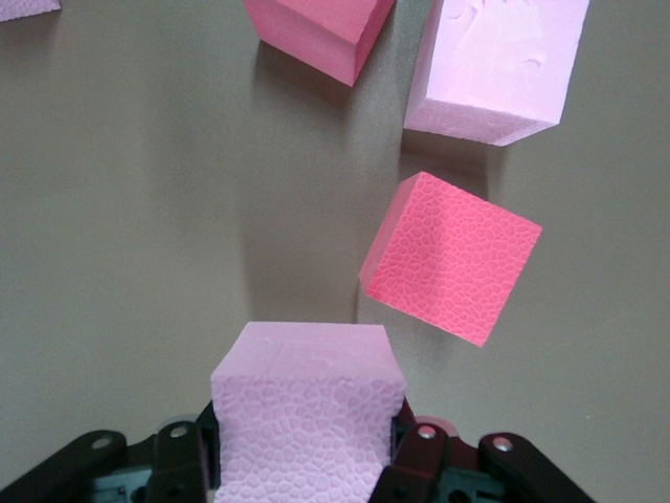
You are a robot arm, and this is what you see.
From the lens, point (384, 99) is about 9 inches away.
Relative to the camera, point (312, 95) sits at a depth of 9 inches.
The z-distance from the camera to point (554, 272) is 9 inches.
